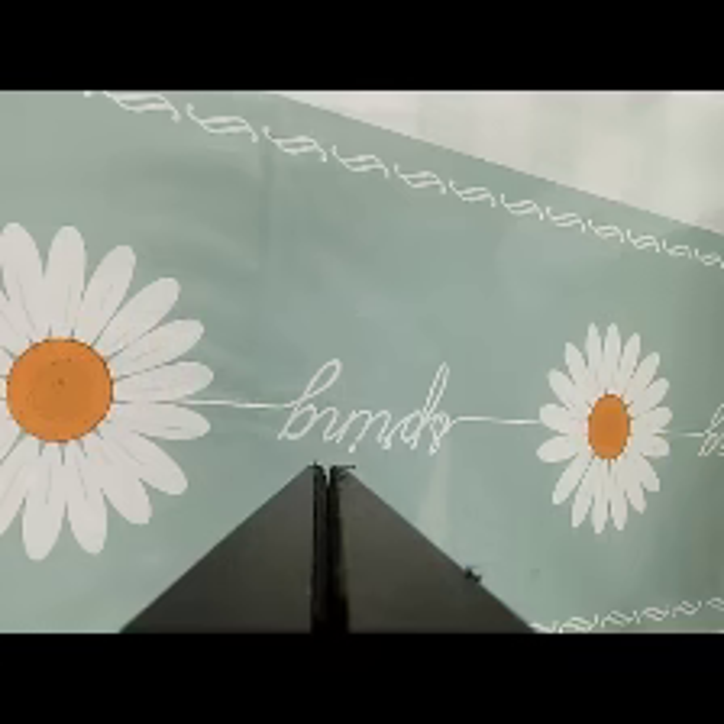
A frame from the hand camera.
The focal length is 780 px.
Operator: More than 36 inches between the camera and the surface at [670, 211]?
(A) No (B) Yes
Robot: A
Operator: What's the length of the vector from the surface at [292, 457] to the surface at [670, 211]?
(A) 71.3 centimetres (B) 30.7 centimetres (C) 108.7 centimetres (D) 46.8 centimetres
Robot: B
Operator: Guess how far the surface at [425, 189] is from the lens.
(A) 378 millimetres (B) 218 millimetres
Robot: A
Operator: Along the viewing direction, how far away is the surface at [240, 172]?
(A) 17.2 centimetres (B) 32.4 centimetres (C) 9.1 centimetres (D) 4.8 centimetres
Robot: B
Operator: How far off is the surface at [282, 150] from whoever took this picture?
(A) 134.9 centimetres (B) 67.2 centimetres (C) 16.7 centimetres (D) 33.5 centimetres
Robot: D
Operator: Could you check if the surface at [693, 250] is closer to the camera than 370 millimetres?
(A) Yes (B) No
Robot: B
